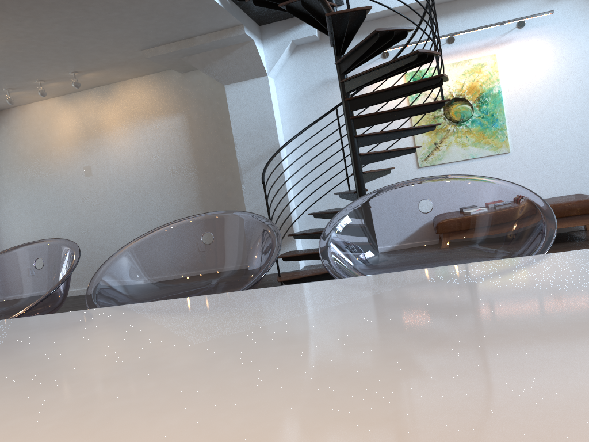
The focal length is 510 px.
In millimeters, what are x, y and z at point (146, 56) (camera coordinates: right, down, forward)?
(-1783, -1976, 6139)

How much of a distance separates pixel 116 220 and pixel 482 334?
7.59 metres

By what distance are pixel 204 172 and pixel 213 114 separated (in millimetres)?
823

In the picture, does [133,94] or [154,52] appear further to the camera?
[133,94]

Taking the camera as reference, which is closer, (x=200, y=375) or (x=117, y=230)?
(x=200, y=375)

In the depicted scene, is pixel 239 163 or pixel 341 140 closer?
pixel 341 140

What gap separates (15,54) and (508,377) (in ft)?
20.8

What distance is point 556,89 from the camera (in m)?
6.05

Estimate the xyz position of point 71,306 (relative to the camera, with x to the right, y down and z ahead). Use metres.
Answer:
(-3.00, 1.15, 6.85)

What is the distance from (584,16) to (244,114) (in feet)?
13.8

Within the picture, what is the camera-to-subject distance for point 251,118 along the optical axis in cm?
663

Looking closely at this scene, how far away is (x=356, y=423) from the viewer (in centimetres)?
38

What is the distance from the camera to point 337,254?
124 centimetres

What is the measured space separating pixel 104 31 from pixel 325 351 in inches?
220

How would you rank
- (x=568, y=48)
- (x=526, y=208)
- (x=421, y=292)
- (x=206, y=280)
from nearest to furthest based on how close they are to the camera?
(x=421, y=292)
(x=526, y=208)
(x=206, y=280)
(x=568, y=48)

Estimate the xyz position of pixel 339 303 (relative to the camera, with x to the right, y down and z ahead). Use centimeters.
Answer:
(7, 12, 78)

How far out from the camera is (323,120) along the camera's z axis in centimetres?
672

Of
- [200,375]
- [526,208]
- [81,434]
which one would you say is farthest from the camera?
[526,208]

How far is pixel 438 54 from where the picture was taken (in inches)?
180

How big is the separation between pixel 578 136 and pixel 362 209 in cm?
573

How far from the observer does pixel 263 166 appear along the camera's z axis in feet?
21.8

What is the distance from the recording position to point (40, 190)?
781 centimetres

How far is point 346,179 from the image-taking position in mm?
6185
